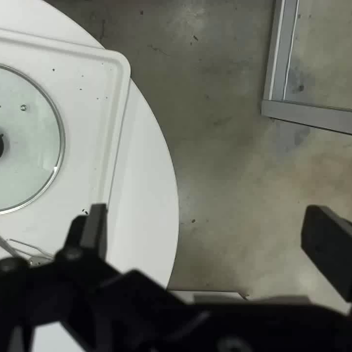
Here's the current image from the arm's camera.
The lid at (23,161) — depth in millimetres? 559
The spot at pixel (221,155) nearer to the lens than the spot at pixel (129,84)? No
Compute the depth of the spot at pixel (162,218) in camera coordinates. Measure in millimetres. 653
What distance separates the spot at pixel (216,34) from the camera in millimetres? 1278
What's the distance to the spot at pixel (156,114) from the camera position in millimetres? 1273
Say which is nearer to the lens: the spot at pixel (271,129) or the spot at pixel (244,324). spot at pixel (244,324)
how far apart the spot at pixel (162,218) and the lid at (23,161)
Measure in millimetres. 262
